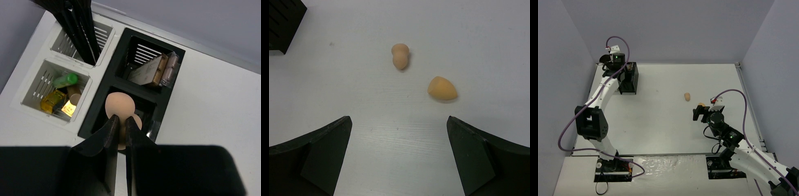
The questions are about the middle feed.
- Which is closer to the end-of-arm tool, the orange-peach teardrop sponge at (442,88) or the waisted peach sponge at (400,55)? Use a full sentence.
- Out of the orange-peach teardrop sponge at (442,88) and the waisted peach sponge at (400,55), the TCP is closer to the orange-peach teardrop sponge.
